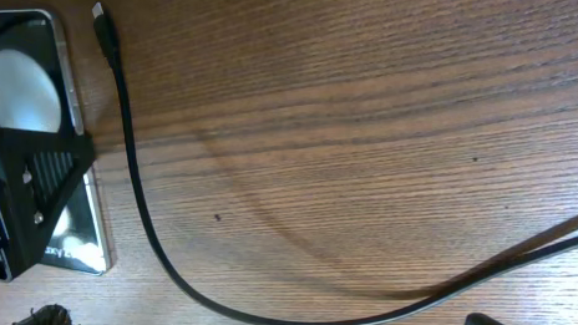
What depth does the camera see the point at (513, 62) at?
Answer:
16.6 cm
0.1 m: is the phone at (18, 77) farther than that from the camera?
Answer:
Yes
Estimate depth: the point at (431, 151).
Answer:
18.6 cm
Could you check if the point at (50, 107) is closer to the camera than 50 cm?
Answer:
Yes
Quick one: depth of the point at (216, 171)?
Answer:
22.1 cm
